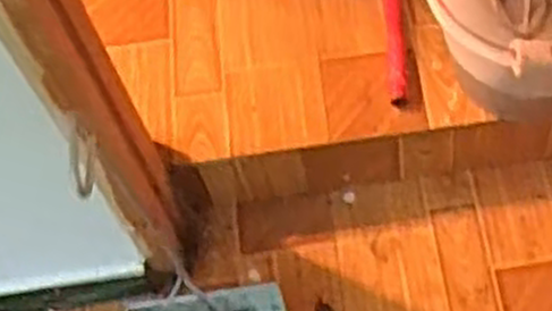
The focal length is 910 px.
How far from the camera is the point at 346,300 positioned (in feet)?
4.40

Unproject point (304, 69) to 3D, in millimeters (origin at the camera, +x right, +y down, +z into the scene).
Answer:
(44, -130, 1374)

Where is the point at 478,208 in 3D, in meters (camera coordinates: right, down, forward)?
(0.314, 0.082, 1.386)

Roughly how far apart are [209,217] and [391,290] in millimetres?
297

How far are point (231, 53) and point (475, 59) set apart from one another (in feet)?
1.41

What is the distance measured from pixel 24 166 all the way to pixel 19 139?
59 millimetres

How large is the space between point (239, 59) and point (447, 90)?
1.056 feet

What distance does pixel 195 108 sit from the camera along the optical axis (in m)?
1.38

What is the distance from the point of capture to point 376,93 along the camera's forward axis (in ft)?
4.35

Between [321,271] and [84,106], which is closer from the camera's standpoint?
[84,106]

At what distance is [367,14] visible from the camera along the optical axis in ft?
4.60

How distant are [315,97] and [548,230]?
404 mm

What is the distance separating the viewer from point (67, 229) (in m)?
1.97

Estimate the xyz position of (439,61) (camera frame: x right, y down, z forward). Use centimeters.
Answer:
(24.6, -14.1, 134.8)

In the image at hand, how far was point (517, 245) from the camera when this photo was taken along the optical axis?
4.404 ft

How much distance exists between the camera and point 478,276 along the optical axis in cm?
133.3

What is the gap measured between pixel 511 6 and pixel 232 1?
0.46 meters

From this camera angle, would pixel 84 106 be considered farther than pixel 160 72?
No

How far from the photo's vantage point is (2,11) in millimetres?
815

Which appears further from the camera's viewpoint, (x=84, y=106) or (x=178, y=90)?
(x=178, y=90)

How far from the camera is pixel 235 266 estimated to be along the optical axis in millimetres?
1408
